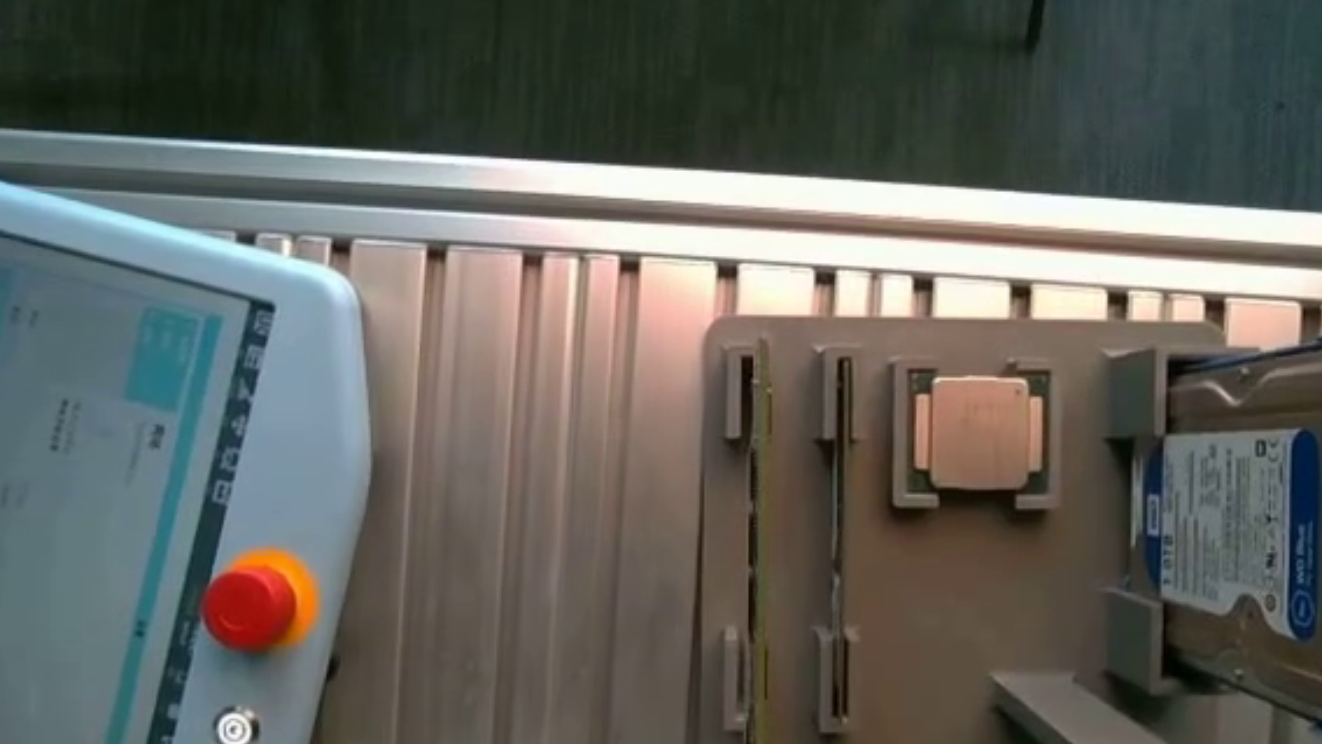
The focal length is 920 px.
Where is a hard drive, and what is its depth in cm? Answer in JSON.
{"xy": [1264, 539], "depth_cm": 27.1}
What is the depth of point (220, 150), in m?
0.375
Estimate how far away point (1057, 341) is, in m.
0.366
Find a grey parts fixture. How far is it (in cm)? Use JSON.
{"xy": [947, 612], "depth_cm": 36.5}
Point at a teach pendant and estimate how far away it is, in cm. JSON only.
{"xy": [108, 598], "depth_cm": 34.6}
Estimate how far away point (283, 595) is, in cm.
32.2
